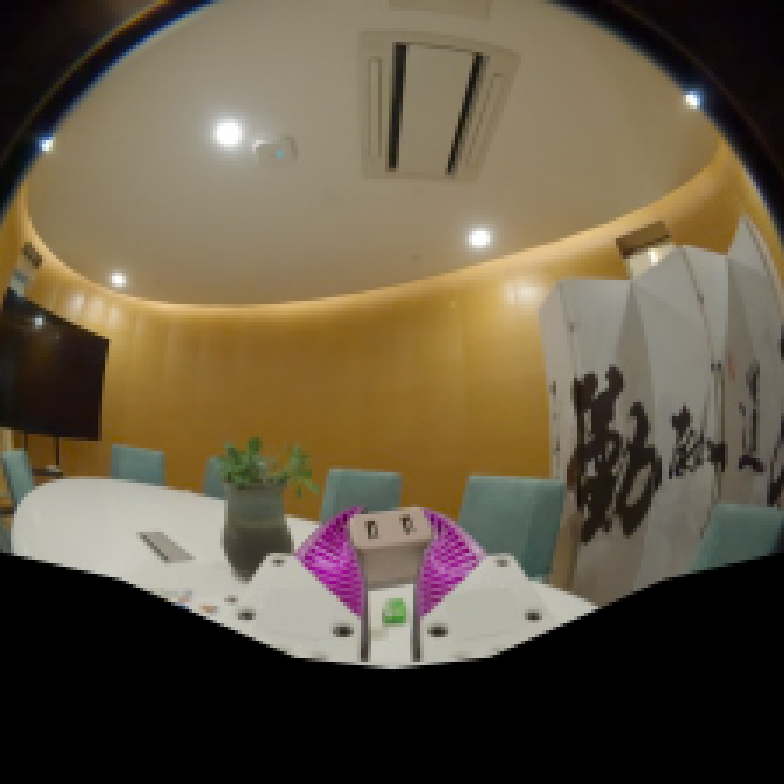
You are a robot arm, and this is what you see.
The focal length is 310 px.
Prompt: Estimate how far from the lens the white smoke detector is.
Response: 1220mm

